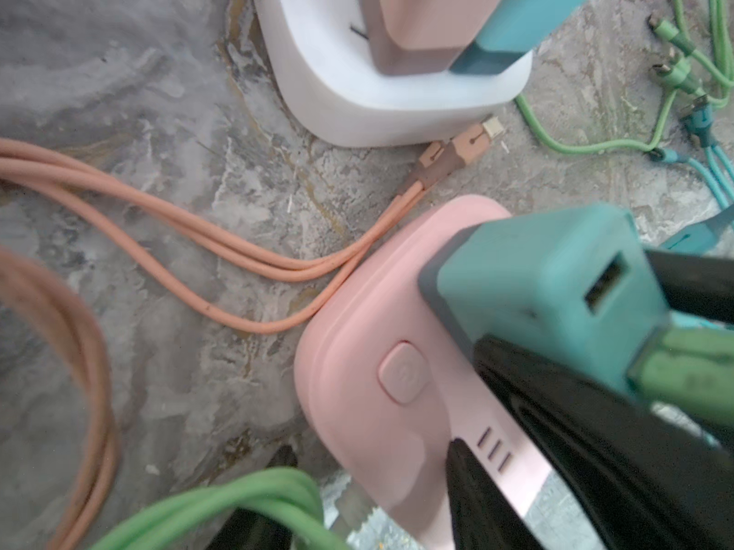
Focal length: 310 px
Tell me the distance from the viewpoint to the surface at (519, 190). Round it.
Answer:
Depth: 16 centimetres.
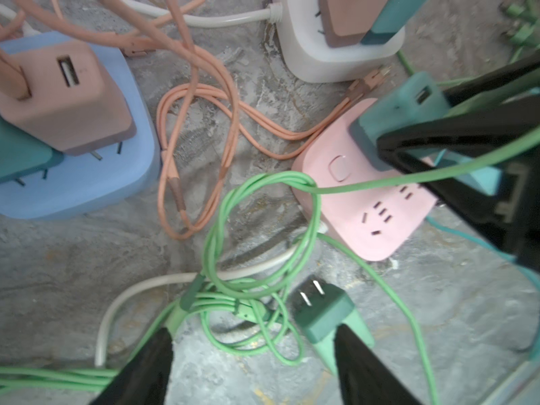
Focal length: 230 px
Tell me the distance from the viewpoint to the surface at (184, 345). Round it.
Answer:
Depth: 16 centimetres.
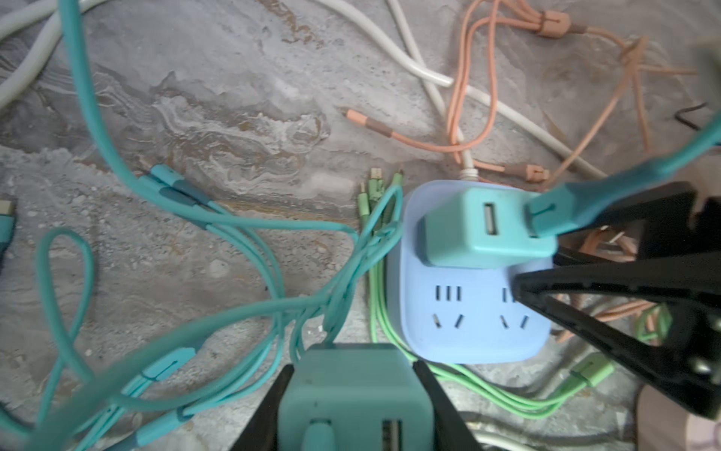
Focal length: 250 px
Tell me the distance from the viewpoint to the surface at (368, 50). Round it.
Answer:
Depth: 18 centimetres.
